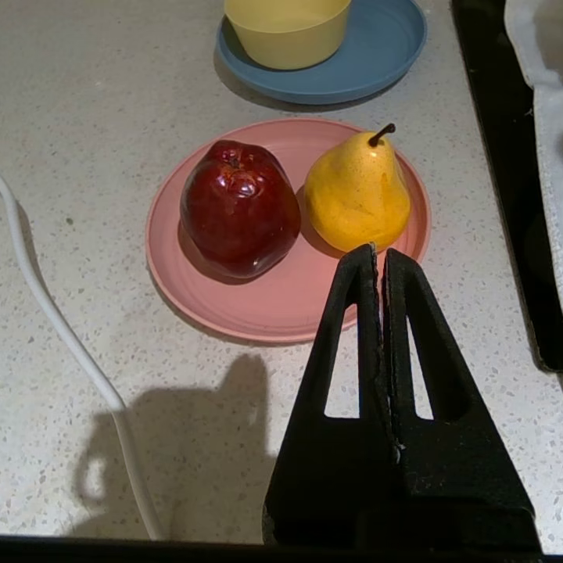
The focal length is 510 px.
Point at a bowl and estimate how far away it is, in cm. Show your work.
Location: (299, 37)
Edge pixels: (236, 35), (344, 35)
Size in pixels = 344 - 236 = 108 px
Real size ≈ 9.7 cm
Depth = focal length * real size / size in pixels = 510 * 9.7 / 108 = 45.8 cm
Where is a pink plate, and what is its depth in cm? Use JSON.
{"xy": [264, 310], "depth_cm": 32.2}
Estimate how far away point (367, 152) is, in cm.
28.6
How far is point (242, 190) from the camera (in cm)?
27.8
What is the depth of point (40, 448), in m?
0.281
